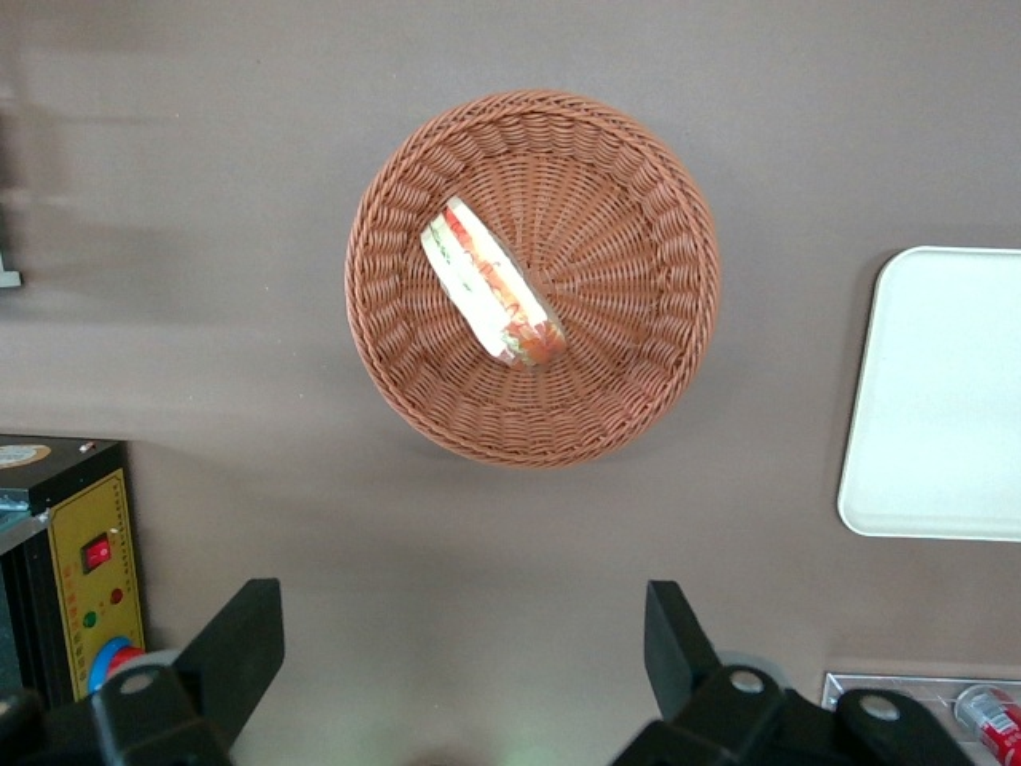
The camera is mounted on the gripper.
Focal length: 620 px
the tray at (940, 391) depth (from camera) = 55.1 cm.
width (the basket at (638, 240)) = 29.2 cm.
required jaw opening for the sandwich at (492, 296) = 5.0 cm.
farther from viewpoint the sandwich at (492, 296) vs the basket at (638, 240) = The basket.
